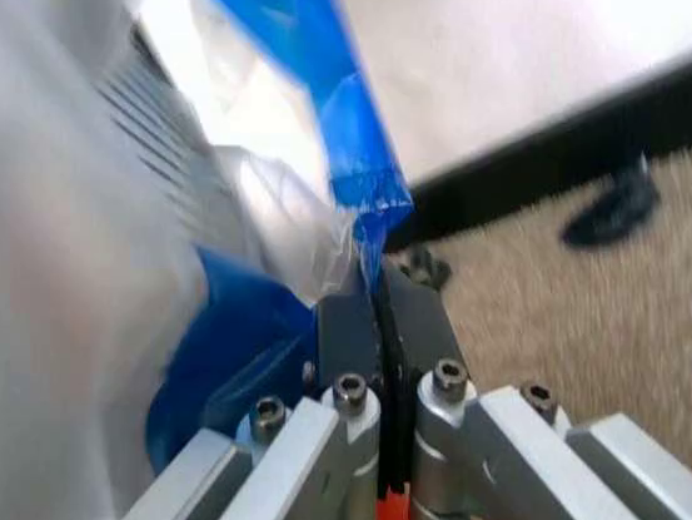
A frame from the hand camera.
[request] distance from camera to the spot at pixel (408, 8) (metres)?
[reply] Looking through the camera, the spot at pixel (408, 8) is about 0.305 m away.
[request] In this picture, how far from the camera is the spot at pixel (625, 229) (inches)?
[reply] The camera sees the spot at pixel (625, 229) at a depth of 11.2 in.
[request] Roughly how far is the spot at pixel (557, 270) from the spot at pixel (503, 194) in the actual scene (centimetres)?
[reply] The distance of the spot at pixel (557, 270) from the spot at pixel (503, 194) is about 7.2 cm.
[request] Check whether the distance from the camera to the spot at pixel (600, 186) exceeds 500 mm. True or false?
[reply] false
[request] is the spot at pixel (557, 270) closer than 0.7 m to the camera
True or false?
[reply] true
